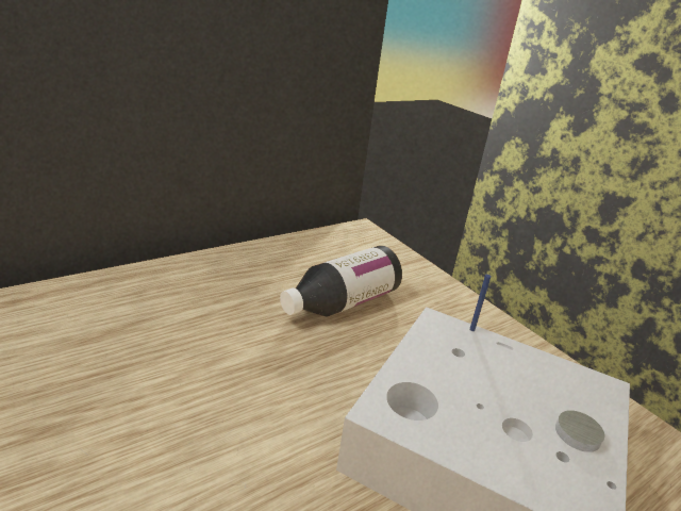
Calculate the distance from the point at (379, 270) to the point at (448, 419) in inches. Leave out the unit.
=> 10.3
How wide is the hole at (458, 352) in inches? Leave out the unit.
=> 0.5
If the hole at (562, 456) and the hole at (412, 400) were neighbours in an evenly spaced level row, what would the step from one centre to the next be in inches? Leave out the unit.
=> 5.0
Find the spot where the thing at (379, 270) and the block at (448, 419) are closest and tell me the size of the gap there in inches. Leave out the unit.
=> 3.6
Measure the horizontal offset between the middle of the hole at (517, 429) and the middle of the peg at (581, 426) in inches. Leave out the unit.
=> 2.1
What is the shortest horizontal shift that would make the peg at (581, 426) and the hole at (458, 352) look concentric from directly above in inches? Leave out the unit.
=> 5.0
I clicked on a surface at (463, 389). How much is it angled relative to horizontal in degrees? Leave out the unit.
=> 0
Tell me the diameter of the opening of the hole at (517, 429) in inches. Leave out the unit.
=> 1.0
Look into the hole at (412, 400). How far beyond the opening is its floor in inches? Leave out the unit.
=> 1.2
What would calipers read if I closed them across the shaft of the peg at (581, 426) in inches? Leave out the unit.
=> 1.5
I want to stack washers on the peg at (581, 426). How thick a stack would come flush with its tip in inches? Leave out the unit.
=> 0.3
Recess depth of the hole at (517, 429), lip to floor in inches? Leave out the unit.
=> 0.4
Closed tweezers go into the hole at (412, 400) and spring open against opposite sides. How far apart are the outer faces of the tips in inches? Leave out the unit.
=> 1.8
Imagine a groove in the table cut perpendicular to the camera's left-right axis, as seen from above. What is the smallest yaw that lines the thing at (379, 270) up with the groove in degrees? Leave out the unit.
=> 47
